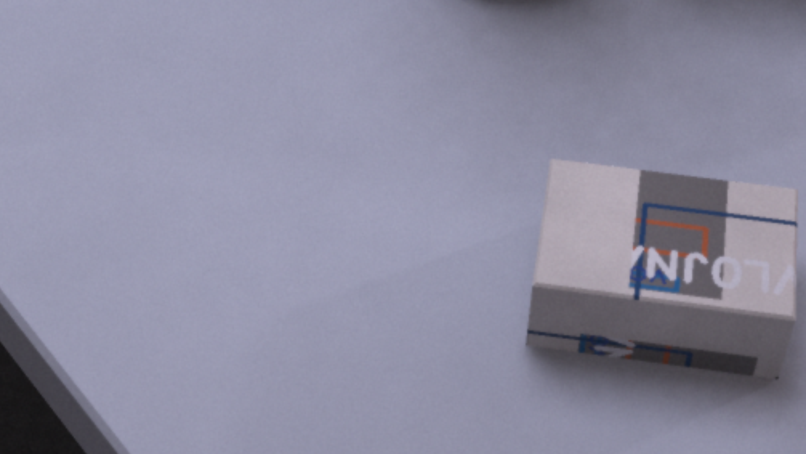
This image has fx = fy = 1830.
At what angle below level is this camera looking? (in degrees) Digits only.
49
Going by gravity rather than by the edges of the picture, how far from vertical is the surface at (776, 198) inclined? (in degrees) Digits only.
90
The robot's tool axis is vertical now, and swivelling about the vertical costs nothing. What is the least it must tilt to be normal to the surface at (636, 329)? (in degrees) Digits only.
90
